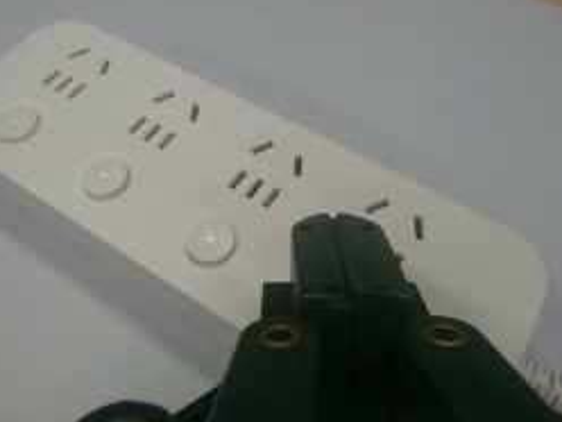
estimated depth of the spot at (202, 14) ... 0.243 m
the spot at (164, 284) depth value ... 0.144 m
the spot at (227, 3) minus the spot at (393, 266) depth ... 0.164 m
